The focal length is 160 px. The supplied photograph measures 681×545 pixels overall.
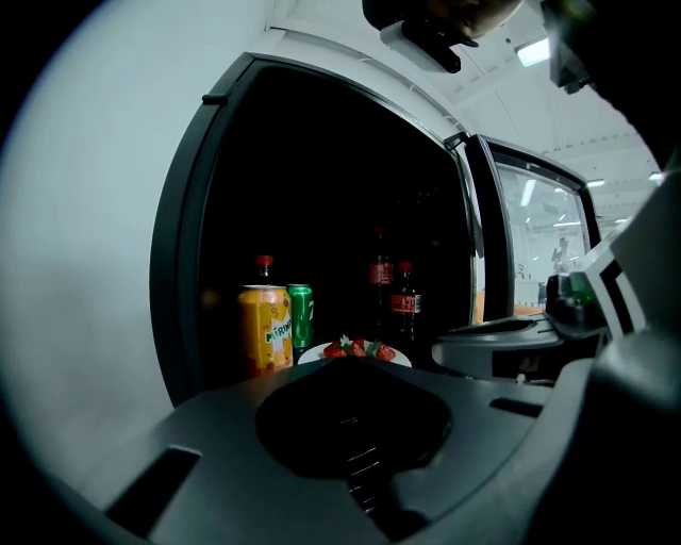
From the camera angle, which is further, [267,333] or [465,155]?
[465,155]

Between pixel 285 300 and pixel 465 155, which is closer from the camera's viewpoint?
pixel 285 300

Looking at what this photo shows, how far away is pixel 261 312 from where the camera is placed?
0.143 meters

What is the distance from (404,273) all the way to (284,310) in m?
0.217

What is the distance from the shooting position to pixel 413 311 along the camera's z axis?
0.854 feet

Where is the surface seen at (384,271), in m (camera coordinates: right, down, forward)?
(0.083, -0.004, 0.311)

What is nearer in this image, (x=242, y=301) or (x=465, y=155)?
(x=242, y=301)

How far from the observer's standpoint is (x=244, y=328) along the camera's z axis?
0.140 m

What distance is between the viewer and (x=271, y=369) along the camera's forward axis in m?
0.143

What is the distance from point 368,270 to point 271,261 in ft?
0.624

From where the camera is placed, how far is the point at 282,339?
156 mm

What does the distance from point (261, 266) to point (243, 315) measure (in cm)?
9.8

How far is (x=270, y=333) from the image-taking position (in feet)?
0.480

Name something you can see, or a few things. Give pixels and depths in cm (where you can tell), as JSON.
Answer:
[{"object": "Mirinda can", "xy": [264, 326], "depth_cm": 14.4}, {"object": "fridge", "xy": [187, 266]}]

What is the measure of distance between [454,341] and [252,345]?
0.198 metres

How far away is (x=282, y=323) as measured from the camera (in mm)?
157

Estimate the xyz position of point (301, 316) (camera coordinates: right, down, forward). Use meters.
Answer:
(-0.070, 0.073, 0.264)

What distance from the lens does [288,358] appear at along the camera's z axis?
0.165 meters
